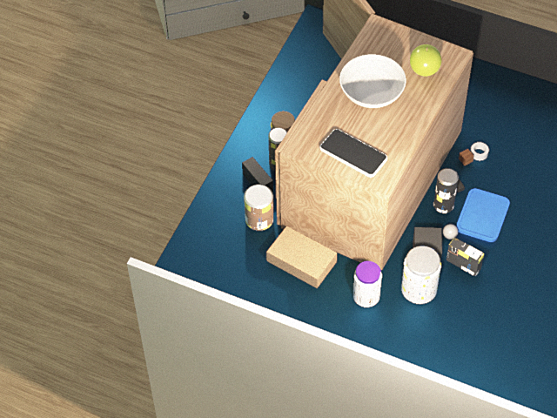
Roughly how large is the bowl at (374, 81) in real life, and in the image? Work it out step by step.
True size ≈ 16.1 cm
Edge pixels: (341, 70), (402, 91)
Apparent size = sqrt((402 - 341)^2 + (91 - 70)^2) = 65 px
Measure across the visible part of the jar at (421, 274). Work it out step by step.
True size ≈ 8.9 cm
Edge pixels: (403, 272), (439, 277)
Apparent size = sqrt((439 - 403)^2 + (277 - 272)^2) = 36 px
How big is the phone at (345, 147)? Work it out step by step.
True size ≈ 15.5 cm
Edge pixels: (326, 137), (380, 167)
Apparent size = sqrt((380 - 326)^2 + (167 - 137)^2) = 62 px
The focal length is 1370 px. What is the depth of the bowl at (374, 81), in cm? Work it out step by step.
Distance from the camera = focal length * true size / apparent size = 1370 * 16.1 / 65 = 339.3 cm
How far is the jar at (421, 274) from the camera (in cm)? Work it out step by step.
Distance from the camera = focal length * true size / apparent size = 1370 * 8.9 / 36 = 338.7 cm
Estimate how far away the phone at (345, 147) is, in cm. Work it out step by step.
Distance from the camera = focal length * true size / apparent size = 1370 * 15.5 / 62 = 342.5 cm
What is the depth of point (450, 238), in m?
3.55
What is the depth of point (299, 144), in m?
3.34
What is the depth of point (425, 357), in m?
3.37
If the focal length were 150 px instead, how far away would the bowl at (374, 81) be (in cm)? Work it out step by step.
Distance from the camera = focal length * true size / apparent size = 150 * 16.1 / 65 = 37.2 cm
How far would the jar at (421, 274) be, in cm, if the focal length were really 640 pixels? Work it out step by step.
Distance from the camera = focal length * true size / apparent size = 640 * 8.9 / 36 = 158.2 cm
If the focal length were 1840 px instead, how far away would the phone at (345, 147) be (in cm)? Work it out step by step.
Distance from the camera = focal length * true size / apparent size = 1840 * 15.5 / 62 = 460.0 cm
